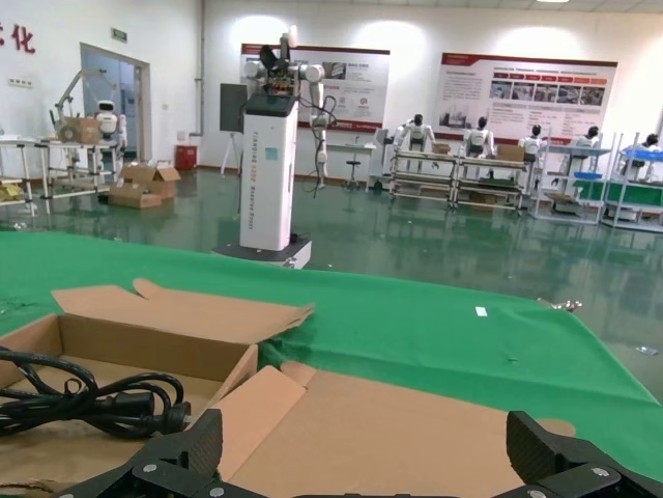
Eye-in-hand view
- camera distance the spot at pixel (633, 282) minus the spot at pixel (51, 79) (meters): -1.32
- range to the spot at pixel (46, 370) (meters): 0.44
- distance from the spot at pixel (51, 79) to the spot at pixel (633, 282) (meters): 6.48
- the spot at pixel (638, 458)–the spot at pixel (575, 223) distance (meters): 5.90
